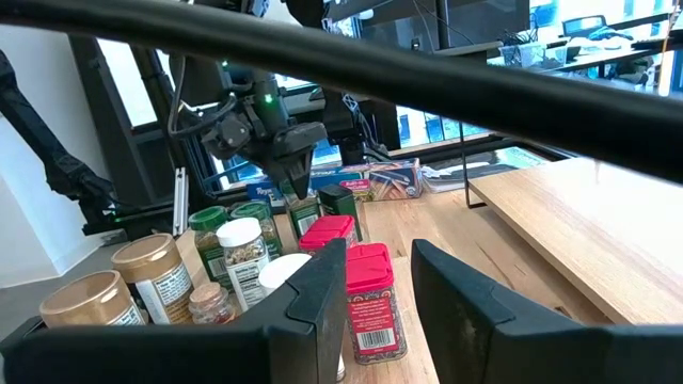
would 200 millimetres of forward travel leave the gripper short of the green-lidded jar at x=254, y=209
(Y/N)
Y
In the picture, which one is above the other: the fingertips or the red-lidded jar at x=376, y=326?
the fingertips
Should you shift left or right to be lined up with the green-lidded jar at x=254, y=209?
left
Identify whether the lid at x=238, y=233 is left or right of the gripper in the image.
left
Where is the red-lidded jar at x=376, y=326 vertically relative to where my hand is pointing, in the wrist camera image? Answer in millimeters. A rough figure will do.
down: 144
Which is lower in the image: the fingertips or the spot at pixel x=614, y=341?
the spot at pixel x=614, y=341
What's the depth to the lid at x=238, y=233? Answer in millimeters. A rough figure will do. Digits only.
345
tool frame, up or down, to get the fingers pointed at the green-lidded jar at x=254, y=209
down
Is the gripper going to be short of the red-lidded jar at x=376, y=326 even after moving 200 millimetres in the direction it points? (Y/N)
N
